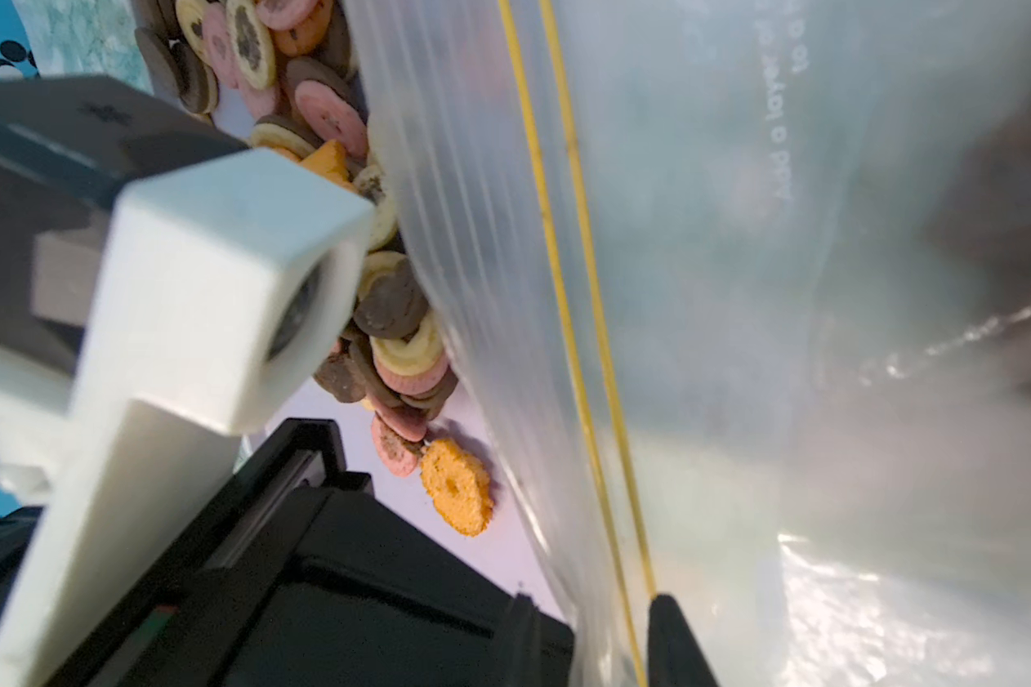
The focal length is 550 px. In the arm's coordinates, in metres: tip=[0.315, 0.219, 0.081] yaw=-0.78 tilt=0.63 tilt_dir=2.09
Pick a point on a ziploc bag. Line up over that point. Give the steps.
Ziploc bag: pixel (740, 176)
Where the gripper would land: (730, 447)
Error right in the picture ≈ -0.001 m
Error up in the picture ≈ 0.068 m
Picture right, in the arm's axes = (cos(yaw), sin(yaw)) = (cos(-0.78), sin(-0.78)) = (0.711, -0.703)
Picture up, in the arm's axes = (-sin(yaw), cos(yaw)) = (0.703, 0.711)
Move = error right × picture right + error up × picture up = -0.001 × (0.711, -0.703) + 0.068 × (0.703, 0.711) = (0.047, 0.049) m
New position = tip + move = (0.315, 0.219) + (0.047, 0.049) = (0.362, 0.268) m
Distance to move = √(0.047² + 0.049²) = 0.068 m
Lined up before the move (within 0.02 m)? 0.068 ≥ 0.02, so no
